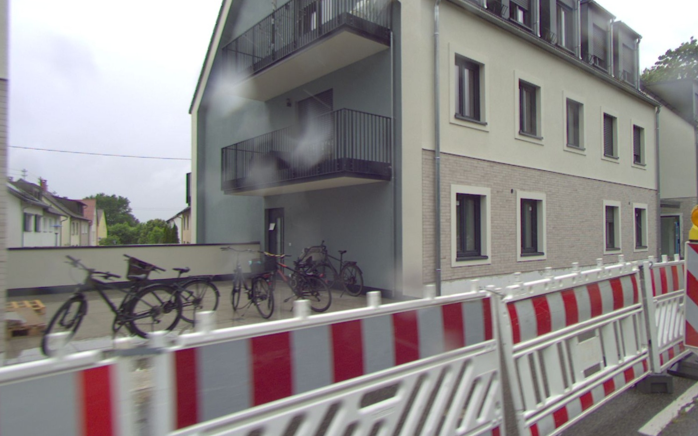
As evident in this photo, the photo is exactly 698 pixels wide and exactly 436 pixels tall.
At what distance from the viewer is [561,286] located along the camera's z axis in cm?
1229

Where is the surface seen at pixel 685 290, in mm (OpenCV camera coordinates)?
(3497, 724, 4822)

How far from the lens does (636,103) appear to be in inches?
638

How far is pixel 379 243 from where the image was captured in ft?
34.5

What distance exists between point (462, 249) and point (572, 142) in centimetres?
554

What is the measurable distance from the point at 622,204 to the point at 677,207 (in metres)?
9.05

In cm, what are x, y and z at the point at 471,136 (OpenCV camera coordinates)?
(265, -170, 1003)

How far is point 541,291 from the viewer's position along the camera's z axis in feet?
37.8

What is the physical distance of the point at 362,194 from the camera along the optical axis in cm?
1095

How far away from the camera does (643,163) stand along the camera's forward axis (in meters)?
16.4

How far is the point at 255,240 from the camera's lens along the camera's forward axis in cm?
1499

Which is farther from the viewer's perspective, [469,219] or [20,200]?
[20,200]

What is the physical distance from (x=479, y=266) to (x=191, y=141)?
41.8 feet

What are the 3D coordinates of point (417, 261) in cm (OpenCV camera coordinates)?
(133, 81, 908)

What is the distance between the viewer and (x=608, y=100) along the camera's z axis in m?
14.6

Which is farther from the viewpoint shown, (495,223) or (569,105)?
(569,105)

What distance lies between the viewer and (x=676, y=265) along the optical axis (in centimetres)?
477

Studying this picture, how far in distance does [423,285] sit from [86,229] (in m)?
74.1

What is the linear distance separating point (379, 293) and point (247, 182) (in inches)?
189

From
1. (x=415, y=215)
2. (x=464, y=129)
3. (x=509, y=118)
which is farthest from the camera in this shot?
(x=509, y=118)

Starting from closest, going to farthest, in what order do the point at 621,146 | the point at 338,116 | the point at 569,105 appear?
the point at 338,116
the point at 569,105
the point at 621,146

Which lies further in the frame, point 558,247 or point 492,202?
point 558,247

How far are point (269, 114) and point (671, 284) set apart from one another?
38.9 ft
